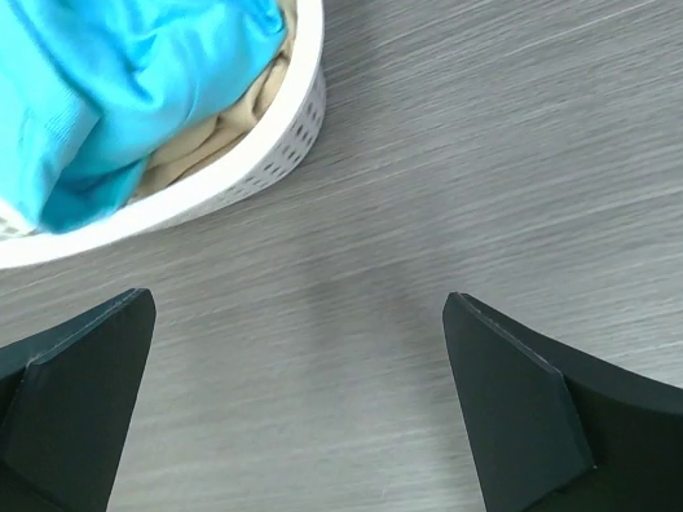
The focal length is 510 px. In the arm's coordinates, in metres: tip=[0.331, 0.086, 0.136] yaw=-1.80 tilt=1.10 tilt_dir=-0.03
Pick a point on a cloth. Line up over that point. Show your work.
Cloth: pixel (51, 56)
Where the gripper would land: (385, 322)
Error right in the picture ≈ -0.083 m
Error up in the picture ≈ 0.086 m
Picture right, in the arm's axes = (cos(yaw), sin(yaw)) = (cos(-1.80), sin(-1.80)) = (-0.227, -0.974)
Picture up, in the arm's axes = (-sin(yaw), cos(yaw)) = (0.974, -0.227)
Move = error right · picture right + error up · picture up = -0.083 · (-0.227, -0.974) + 0.086 · (0.974, -0.227) = (0.103, 0.061) m
Target = tip + move = (0.331, 0.086) + (0.103, 0.061) = (0.434, 0.147) m
Length of the move = √(0.103² + 0.061²) = 0.120 m
Lined up to begin with (within 0.02 m)? 0.120 ≥ 0.02, so no
